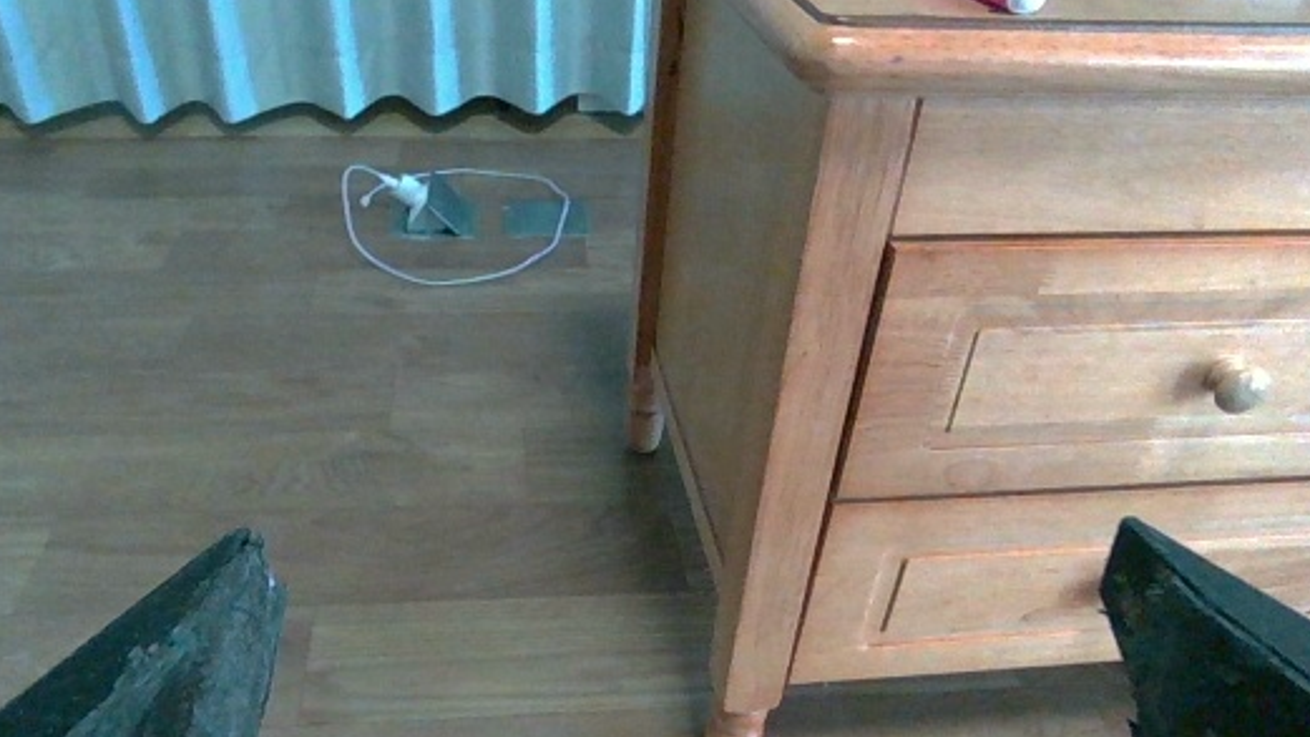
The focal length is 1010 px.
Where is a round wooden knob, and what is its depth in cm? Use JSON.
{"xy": [1238, 381], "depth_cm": 49.4}
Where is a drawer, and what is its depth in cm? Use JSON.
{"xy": [1037, 365], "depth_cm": 48.3}
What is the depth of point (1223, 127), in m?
0.420
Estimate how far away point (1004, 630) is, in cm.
60.0
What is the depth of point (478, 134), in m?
1.647
